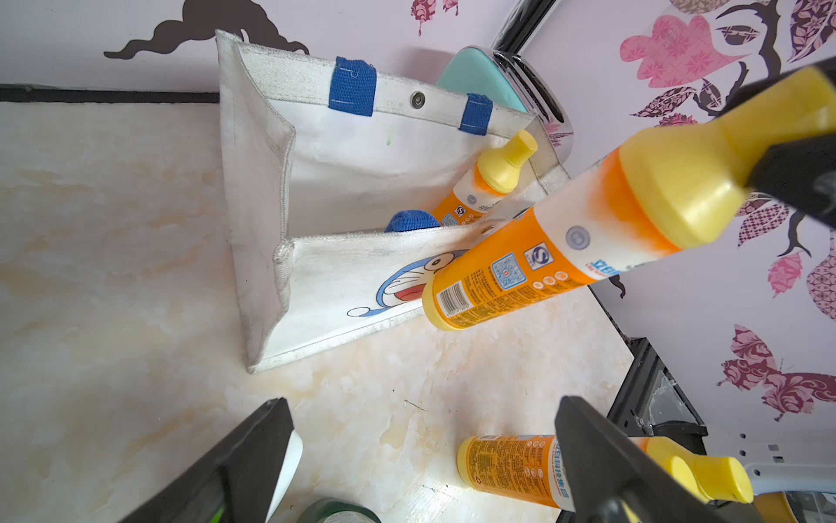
> Should a stitched panorama frame go on the left or right edge to reveal more space on the smooth yellow cap @ column 500, row 162's side of the gripper?
right
> If this photo were mirrored horizontally, on which side of the gripper would the smooth yellow cap @ column 500, row 162 appear, right or left?
left
